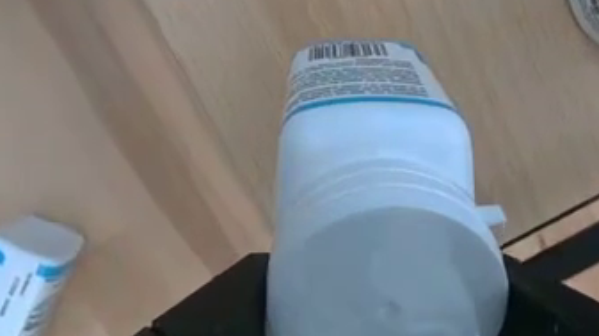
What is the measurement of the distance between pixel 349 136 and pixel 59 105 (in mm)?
266

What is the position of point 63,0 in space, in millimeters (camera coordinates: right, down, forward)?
(-125, -89, 315)

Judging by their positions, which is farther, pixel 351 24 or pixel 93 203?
pixel 93 203

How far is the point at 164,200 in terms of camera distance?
13.20 inches

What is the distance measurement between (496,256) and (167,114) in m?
0.266

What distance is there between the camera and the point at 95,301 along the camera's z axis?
0.344 m

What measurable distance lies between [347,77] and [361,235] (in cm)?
4.3

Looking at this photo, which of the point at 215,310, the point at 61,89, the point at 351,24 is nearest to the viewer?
the point at 215,310

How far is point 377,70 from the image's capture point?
0.120m

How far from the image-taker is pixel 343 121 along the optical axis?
0.102 metres

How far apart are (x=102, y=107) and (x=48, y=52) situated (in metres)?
0.040

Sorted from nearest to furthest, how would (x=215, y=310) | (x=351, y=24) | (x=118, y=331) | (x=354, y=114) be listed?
(x=215, y=310)
(x=354, y=114)
(x=351, y=24)
(x=118, y=331)

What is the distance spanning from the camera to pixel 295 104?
112mm

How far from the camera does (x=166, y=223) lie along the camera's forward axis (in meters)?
0.338

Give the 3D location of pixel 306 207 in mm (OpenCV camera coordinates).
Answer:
(1, 6, 91)

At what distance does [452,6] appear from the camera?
178 millimetres

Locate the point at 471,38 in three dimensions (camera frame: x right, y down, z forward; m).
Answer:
(0.054, -0.041, 0.180)

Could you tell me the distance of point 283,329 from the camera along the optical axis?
0.090 meters

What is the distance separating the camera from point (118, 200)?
334mm

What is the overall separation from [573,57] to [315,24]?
83mm

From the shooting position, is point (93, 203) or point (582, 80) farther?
point (93, 203)

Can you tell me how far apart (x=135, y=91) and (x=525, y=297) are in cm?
27.6
